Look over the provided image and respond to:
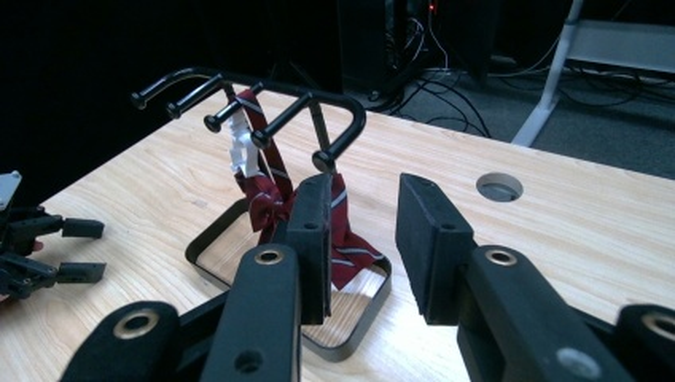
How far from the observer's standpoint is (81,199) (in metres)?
0.497

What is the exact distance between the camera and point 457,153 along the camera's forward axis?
449mm

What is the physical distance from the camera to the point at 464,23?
5.193ft

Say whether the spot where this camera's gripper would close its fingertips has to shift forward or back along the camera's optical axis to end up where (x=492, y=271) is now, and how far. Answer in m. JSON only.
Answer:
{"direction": "back", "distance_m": 0.048}

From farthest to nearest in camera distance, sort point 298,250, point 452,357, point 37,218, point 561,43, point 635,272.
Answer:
point 561,43 > point 37,218 > point 635,272 > point 452,357 > point 298,250

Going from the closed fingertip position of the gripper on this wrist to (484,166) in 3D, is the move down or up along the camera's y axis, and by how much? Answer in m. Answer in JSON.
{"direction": "up", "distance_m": 0.037}

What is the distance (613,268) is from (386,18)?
1.403 m

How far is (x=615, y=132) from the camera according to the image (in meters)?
1.389

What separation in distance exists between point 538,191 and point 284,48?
1370mm

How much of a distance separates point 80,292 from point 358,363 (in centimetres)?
31.5

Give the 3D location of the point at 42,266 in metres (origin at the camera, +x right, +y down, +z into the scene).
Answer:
(-0.292, 0.075, 0.340)

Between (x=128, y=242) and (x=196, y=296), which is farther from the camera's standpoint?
(x=128, y=242)

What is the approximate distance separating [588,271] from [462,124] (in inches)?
53.24

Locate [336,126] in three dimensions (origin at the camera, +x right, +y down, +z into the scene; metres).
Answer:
(0.000, -0.099, 0.534)

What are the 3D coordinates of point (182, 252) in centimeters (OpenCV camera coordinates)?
(-17.8, 7.1, 39.7)

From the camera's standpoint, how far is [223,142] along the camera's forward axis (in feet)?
1.801

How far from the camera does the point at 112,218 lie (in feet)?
1.498

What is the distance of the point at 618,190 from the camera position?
0.368m

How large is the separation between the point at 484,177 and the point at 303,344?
0.921 feet

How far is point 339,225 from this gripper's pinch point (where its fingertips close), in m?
0.153

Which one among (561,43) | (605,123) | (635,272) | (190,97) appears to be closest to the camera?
(190,97)

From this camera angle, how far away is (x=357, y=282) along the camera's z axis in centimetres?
32.3

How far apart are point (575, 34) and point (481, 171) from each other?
1287mm

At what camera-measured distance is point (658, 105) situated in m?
1.469

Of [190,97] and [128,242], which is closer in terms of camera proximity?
[190,97]

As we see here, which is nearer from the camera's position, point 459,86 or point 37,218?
point 37,218

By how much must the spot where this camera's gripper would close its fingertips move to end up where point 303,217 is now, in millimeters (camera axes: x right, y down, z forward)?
(-17, 0, -32)
